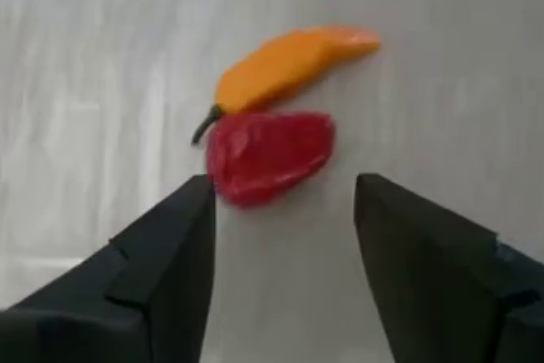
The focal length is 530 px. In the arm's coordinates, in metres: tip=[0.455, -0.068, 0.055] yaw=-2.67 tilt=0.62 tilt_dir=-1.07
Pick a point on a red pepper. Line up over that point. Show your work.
Red pepper: at (268, 148)
Where the gripper would land: (276, 224)
Error right in the image ≈ -0.003 m
Error up in the image ≈ 0.018 m
Image right, in the arm's axes = (cos(yaw), sin(yaw)) = (cos(-2.67), sin(-2.67)) = (-0.891, -0.454)
Image up, in the arm's axes = (-sin(yaw), cos(yaw)) = (0.454, -0.891)
Move = error right · image right + error up · image up = -0.003 · (-0.891, -0.454) + 0.018 · (0.454, -0.891) = (0.011, -0.015) m
Goal = tip + move = (0.455, -0.068) + (0.011, -0.015) = (0.466, -0.083) m
Distance to move = √(0.011² + (-0.015)²) = 0.019 m
Lined up before the move (within 0.02 m)? 0.019 < 0.02, so yes
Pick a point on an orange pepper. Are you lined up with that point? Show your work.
Orange pepper: at (290, 61)
Where the gripper would land: (276, 224)
Error right in the image ≈ 0.003 m
Error up in the image ≈ 0.046 m
Image right, in the arm's axes = (cos(yaw), sin(yaw)) = (cos(-2.67), sin(-2.67)) = (-0.891, -0.454)
Image up, in the arm's axes = (-sin(yaw), cos(yaw)) = (0.454, -0.891)
Move = error right · image right + error up · image up = 0.003 · (-0.891, -0.454) + 0.046 · (0.454, -0.891) = (0.018, -0.042) m
Goal = tip + move = (0.455, -0.068) + (0.018, -0.042) = (0.473, -0.110) m
Distance to move = √(0.018² + (-0.042)²) = 0.046 m
Lined up (within 0.02 m)? 0.046 ≥ 0.02, so no
